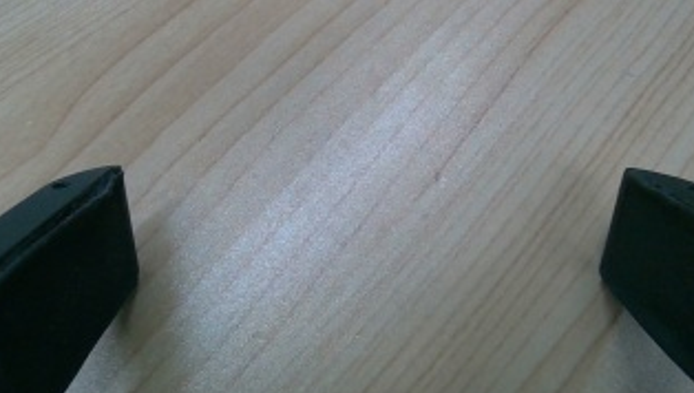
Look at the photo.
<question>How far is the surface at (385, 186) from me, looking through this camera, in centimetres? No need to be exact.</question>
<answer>approximately 10 centimetres</answer>
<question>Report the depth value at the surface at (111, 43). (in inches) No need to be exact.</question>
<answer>approximately 5 inches</answer>
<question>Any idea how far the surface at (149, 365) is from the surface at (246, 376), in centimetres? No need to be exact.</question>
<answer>approximately 2 centimetres</answer>
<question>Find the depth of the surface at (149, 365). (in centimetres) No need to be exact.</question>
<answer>approximately 9 centimetres</answer>
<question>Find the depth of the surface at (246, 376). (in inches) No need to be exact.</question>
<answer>approximately 4 inches</answer>
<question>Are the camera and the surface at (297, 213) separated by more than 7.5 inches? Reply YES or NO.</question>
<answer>NO</answer>
